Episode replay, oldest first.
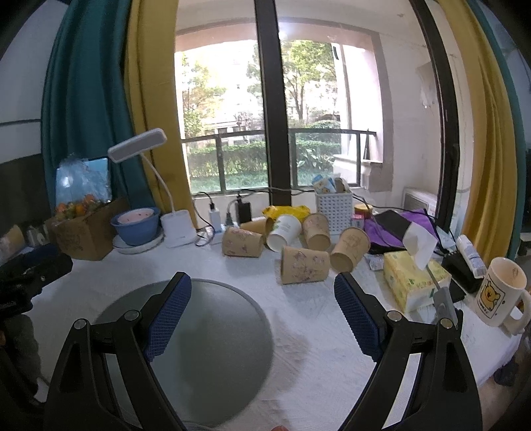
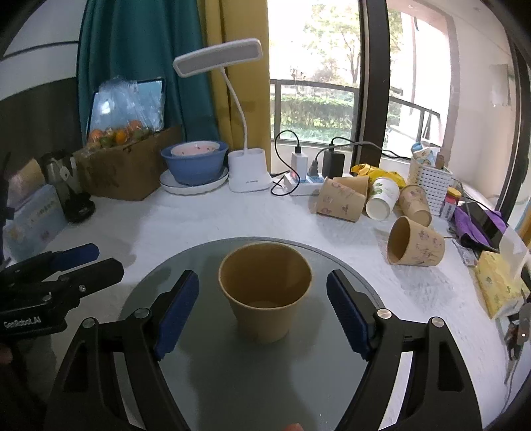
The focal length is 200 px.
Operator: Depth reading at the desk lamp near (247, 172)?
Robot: 47.7cm
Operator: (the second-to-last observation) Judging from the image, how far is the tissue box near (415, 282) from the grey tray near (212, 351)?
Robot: 30.7cm
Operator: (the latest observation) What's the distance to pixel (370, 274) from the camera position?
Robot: 25.1cm
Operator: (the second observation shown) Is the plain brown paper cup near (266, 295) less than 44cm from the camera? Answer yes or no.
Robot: Yes
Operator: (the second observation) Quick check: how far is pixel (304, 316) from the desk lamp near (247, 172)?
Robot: 35.9cm
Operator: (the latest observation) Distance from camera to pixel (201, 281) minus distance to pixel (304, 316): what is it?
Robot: 4.1cm
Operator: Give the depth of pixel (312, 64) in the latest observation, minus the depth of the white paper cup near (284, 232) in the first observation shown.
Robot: 87.3cm
